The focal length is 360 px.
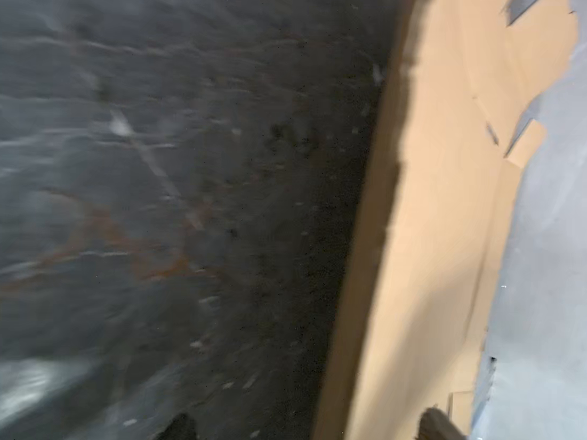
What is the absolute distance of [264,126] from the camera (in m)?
0.127

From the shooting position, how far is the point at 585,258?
0.570 metres

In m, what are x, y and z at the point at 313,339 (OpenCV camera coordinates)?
(0.010, 0.055, 0.175)

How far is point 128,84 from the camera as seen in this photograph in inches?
3.62

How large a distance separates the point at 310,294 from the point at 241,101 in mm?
87

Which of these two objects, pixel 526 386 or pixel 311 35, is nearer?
pixel 311 35

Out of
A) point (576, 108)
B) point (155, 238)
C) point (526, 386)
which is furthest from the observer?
point (526, 386)

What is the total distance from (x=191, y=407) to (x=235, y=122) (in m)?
0.092

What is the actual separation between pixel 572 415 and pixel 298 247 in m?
0.725

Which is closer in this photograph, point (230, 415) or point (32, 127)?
point (32, 127)

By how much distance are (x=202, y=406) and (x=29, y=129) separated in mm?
97

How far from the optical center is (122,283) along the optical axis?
99mm

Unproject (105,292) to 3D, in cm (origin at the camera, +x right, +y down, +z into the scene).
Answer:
(-4.9, 1.8, 9.6)

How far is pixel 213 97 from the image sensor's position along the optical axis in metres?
0.110

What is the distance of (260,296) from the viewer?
0.462 feet

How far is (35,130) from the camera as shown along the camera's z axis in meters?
0.079

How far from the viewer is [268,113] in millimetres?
128

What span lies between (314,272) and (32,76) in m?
0.120

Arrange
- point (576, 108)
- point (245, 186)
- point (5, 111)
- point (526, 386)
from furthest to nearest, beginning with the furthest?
point (526, 386), point (576, 108), point (245, 186), point (5, 111)

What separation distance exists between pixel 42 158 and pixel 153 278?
0.040 meters

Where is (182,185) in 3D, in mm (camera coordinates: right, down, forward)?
(-32, -9, 108)

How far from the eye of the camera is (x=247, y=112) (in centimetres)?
12.1
